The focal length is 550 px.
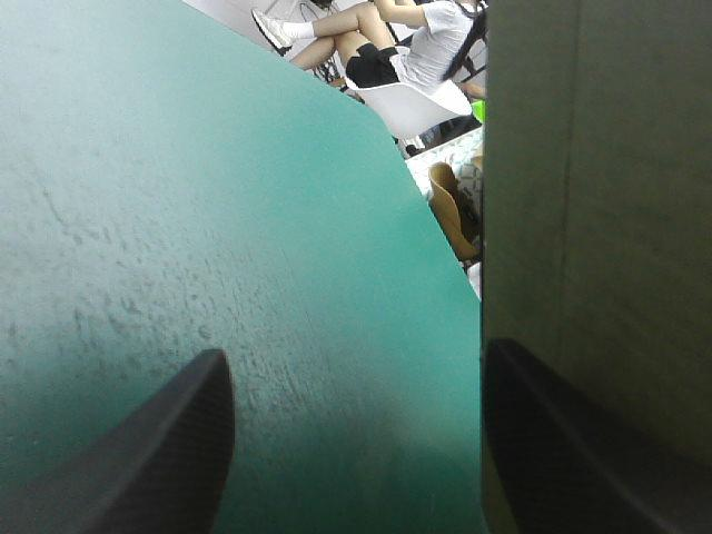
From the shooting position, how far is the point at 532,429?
9.2 cm

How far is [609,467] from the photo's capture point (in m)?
0.070

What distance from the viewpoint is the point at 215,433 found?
0.347 ft

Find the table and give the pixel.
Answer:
[168, 223]

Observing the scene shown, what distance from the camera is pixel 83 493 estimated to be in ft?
0.223

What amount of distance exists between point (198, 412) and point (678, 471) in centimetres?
7.3

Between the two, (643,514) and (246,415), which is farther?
(246,415)

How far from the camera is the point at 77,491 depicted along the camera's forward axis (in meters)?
0.069

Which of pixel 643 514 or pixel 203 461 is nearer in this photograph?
pixel 643 514

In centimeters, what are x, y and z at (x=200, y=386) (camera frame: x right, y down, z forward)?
(-2.7, 2.7, 9.9)

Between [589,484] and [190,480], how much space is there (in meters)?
0.062

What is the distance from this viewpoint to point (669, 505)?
61 millimetres

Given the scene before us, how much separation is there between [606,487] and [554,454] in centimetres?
1.7

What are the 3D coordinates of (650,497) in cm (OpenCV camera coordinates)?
(3.4, 2.9, 6.3)

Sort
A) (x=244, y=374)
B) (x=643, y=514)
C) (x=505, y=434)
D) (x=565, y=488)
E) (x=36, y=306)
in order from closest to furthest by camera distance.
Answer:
(x=643, y=514) < (x=565, y=488) < (x=505, y=434) < (x=36, y=306) < (x=244, y=374)

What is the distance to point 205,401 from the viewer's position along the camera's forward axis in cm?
10.0

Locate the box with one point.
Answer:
(601,168)

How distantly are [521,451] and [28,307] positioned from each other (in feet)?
0.745

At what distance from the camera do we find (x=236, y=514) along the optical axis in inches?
11.05
